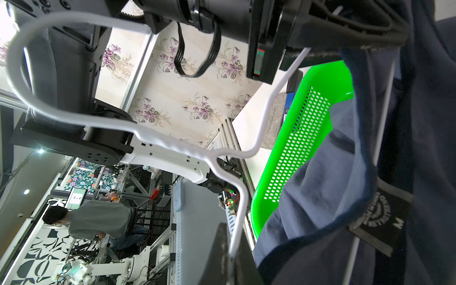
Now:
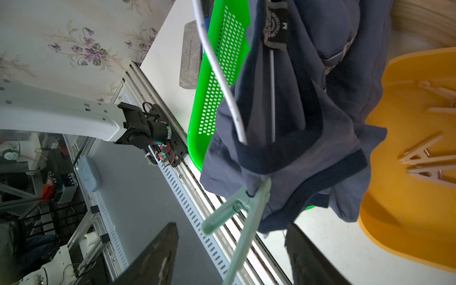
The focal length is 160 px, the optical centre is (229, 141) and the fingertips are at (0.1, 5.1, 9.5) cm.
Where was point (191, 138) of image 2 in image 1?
[256, 202]
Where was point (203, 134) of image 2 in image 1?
[268, 200]
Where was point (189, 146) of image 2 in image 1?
[252, 209]
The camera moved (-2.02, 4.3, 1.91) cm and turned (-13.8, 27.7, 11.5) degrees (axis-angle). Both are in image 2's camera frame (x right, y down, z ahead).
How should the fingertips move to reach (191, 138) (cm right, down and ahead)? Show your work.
Match in image 1: (256, 202)
Lens distortion: small, but non-square pixels can throw off triangulation
Depth by eye ≈ 32.5 cm
Right of the camera = (x − centre x) × depth ÷ focal length = (191 − 229) × 32.5 ÷ 160 = -7.7 cm
Down from the camera = (y − centre y) × depth ÷ focal length = (138 − 141) × 32.5 ÷ 160 = -0.6 cm
From the fingertips = (right, down, depth) − fingertips = (-7.7, -0.6, 32.5) − (0.1, 5.1, 9.5) = (-7.8, -5.7, 23.0) cm
Is that point where the fingertips would close? no
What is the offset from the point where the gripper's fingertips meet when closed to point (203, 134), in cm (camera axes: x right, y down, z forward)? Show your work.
Match in image 1: (268, 200)
Lens distortion: small, but non-square pixels can throw off triangulation
Depth by eye ≈ 34.4 cm
Right of the camera = (x − centre x) × depth ÷ focal length = (203 − 229) × 34.4 ÷ 160 = -5.6 cm
Down from the camera = (y − centre y) × depth ÷ focal length = (134 − 141) × 34.4 ÷ 160 = -1.5 cm
From the fingertips = (right, down, depth) − fingertips = (-5.6, -1.5, 34.4) − (0.1, 5.1, 9.5) = (-5.7, -6.6, 24.9) cm
Is that point where the fingertips would close? no
